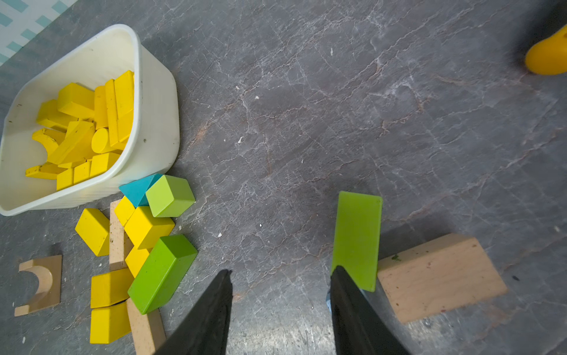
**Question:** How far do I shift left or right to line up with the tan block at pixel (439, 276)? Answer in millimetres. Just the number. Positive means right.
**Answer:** 96

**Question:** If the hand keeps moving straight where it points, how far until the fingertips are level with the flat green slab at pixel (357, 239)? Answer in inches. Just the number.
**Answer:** 1.6

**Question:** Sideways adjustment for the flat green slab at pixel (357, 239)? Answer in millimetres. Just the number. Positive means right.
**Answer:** 54

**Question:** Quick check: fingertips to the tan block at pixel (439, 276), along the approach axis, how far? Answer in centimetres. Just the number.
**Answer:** 1.9

